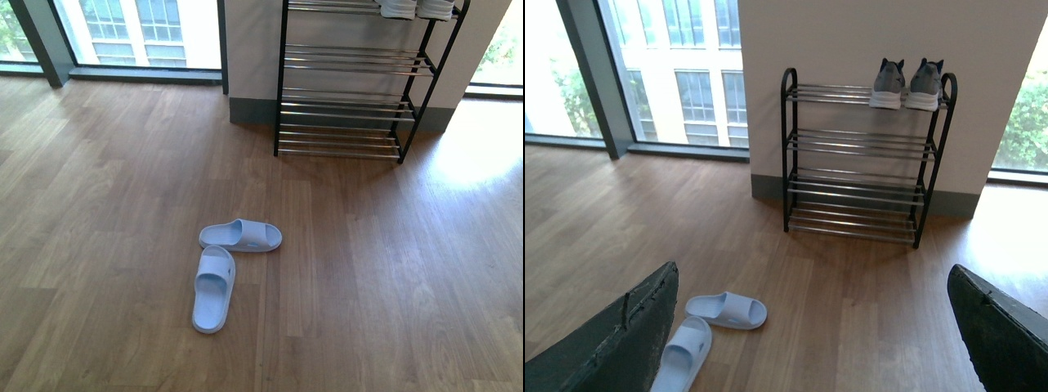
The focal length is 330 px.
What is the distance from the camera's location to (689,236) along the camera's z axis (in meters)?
1.122

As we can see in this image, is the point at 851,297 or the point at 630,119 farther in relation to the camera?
the point at 630,119

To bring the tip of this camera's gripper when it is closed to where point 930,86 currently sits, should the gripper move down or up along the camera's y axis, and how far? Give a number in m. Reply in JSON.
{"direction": "up", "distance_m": 0.287}

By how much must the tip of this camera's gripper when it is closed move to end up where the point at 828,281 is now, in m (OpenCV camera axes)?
(0.110, 0.212, 0.836)

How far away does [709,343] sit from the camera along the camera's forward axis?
75.4cm

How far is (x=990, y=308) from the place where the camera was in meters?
0.080

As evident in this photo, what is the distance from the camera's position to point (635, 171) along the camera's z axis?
154.8 centimetres

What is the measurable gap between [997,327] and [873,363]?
0.746 metres

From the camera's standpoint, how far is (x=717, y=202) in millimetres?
1298

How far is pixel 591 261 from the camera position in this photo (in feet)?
3.370

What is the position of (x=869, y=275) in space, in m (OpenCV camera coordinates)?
(0.245, 0.222, 0.954)

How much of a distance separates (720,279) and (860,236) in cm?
46.3

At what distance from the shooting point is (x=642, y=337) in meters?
0.078

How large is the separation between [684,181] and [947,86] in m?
1.093

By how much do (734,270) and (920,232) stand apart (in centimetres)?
58.2

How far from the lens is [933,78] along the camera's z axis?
757 millimetres

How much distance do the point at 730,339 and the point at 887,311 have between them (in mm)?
406

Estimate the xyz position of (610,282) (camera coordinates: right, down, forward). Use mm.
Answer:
(-522, 244, 957)

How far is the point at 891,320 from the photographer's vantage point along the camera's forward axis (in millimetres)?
824

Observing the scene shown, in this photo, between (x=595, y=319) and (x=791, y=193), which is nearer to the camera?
(x=595, y=319)

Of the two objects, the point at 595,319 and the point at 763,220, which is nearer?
the point at 595,319

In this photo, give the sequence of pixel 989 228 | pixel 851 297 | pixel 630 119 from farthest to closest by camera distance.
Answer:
pixel 630 119 > pixel 989 228 > pixel 851 297

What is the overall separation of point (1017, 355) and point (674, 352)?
2.548 feet

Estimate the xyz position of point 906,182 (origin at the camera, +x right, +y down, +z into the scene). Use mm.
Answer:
(424, -62, 1154)

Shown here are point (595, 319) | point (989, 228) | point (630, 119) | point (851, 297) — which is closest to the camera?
point (595, 319)

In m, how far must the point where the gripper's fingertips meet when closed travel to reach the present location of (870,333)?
0.780

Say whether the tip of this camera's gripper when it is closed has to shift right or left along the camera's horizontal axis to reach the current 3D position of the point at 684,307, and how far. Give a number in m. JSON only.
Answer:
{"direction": "left", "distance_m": 0.279}
